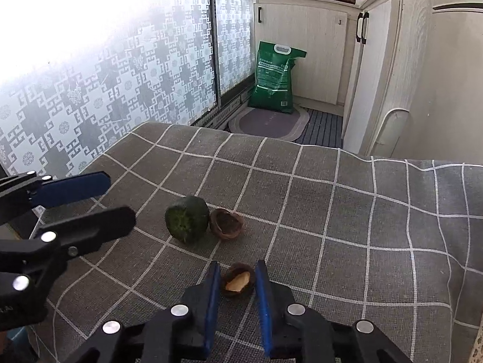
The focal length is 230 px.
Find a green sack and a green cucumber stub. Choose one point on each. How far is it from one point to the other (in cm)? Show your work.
Green sack: at (271, 92), depth ≈ 116.0 cm
Green cucumber stub: at (185, 216), depth ≈ 12.9 cm
Offset across the image ≈ 69.5 cm
Depth offset = 116.0 - 12.9 = 103.1 cm
Distance = sqrt(offset across the image^2 + depth offset^2) = sqrt(69.5^2 + 103.1^2) = 124.3 cm
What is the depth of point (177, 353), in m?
0.061
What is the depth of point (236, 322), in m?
0.106
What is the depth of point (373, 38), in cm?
41.4
